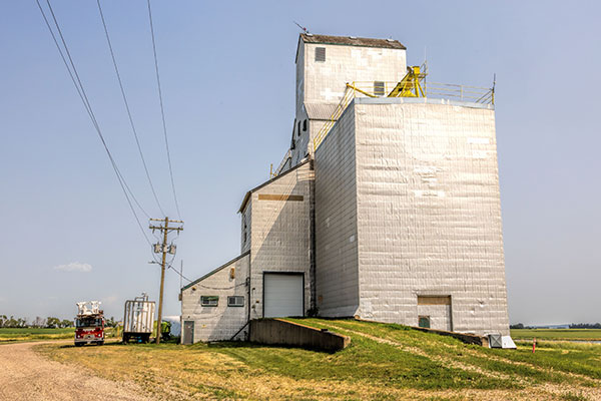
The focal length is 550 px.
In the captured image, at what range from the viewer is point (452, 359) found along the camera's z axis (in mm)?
16234

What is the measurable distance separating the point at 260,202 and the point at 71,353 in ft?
58.8

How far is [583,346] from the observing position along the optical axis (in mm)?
31594

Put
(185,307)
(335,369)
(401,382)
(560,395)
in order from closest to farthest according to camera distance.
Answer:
(560,395)
(401,382)
(335,369)
(185,307)

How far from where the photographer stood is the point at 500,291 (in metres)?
31.3

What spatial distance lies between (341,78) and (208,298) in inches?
844

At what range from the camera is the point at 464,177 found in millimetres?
32344

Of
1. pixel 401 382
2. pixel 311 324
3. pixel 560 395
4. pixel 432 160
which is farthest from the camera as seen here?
pixel 432 160

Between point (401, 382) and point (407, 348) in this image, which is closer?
point (401, 382)

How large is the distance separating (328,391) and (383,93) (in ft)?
122

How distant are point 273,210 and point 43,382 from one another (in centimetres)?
2682

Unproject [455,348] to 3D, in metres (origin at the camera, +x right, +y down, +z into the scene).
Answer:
(5.15, 4.91, 18.25)

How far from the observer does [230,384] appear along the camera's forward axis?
15.2 meters

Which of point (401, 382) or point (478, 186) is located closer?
point (401, 382)

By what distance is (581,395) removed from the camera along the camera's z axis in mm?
11570

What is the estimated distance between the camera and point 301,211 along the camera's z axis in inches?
1644

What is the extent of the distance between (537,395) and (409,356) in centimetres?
531

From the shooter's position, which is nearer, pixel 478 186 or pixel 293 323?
pixel 293 323

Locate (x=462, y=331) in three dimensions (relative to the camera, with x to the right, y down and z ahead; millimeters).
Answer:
(9064, 7324, 30750)

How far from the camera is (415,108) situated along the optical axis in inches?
1296

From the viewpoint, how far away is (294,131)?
51500mm

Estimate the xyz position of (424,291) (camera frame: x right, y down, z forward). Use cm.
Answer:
(691, 506, 3064)

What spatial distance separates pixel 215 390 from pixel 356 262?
17848 millimetres
